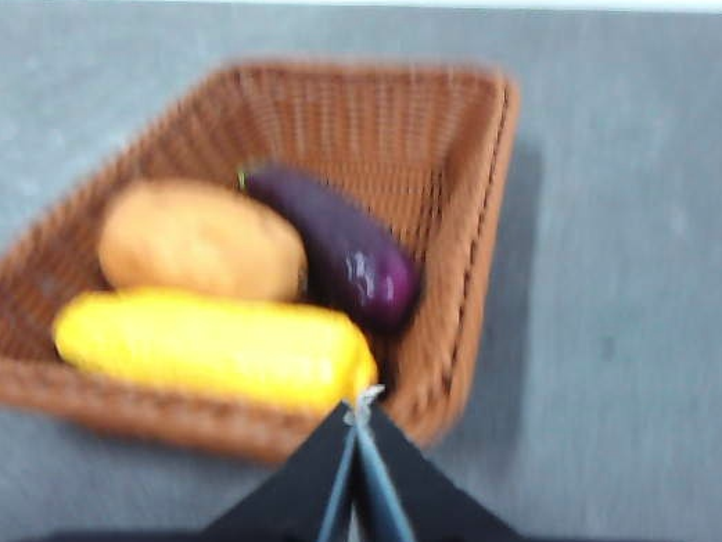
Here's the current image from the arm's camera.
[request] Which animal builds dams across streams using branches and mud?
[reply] Beavers build dams across streams with branches and mud.
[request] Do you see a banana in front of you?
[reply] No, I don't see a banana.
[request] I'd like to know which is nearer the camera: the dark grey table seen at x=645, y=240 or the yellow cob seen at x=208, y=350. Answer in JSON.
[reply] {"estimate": "yellow cob"}
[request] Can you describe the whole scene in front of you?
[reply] I see a brown woven basket resting on a grey surface. Inside it are a yellow corn cob, a tan potato and a dark purple eggplant. The dark tips of my gripper are visible at the bottom of the view.
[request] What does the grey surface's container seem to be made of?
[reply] Woven wicker or wicker-like plastic
